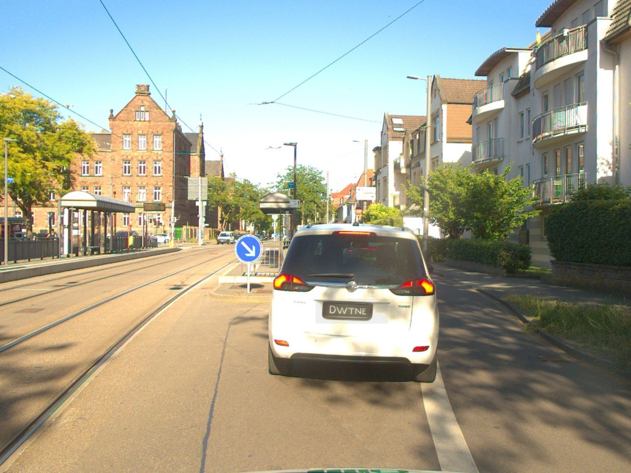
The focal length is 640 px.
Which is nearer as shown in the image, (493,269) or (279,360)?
(279,360)

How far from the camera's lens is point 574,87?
1056 inches

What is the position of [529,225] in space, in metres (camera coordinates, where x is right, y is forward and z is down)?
(11.22, 33.18, -0.55)

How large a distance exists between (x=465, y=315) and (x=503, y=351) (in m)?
3.77

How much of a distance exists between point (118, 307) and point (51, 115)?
1914 inches

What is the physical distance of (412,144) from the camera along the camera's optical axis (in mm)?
63411

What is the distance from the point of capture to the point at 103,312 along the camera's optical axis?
12381mm

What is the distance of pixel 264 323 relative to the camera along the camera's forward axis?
1103cm

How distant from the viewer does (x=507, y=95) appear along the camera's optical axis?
34846mm

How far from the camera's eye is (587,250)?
17032 millimetres

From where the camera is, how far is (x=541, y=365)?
25.5ft

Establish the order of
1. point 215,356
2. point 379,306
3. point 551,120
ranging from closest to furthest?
point 379,306
point 215,356
point 551,120

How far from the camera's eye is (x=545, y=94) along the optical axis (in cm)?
2995

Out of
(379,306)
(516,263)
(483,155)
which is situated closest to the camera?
(379,306)

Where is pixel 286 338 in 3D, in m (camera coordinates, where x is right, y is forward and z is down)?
(-0.29, 6.33, 0.97)

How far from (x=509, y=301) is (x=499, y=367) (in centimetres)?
742

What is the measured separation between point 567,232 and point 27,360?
1481 cm

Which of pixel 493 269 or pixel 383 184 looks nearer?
pixel 493 269

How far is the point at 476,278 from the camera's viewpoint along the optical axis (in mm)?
23114

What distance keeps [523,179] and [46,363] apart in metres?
29.9

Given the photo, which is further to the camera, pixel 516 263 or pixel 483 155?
pixel 483 155

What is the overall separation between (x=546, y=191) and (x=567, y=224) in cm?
1026

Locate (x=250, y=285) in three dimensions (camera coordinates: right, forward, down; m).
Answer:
(-1.72, 16.91, 1.24)
